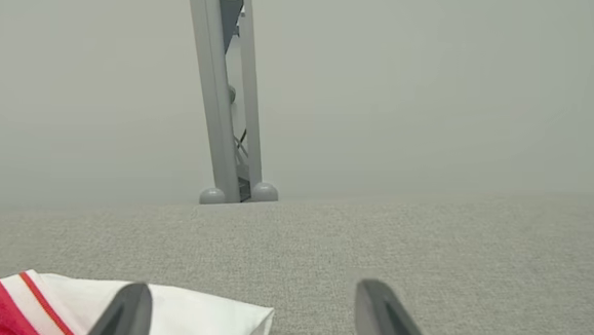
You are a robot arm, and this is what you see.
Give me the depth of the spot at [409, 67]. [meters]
0.69 m
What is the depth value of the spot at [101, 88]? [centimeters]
67 cm
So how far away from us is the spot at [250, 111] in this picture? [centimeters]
71 cm
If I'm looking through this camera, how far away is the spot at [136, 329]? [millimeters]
88 mm
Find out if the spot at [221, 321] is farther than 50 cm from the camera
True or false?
false
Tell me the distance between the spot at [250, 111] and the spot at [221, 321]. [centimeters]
49 cm
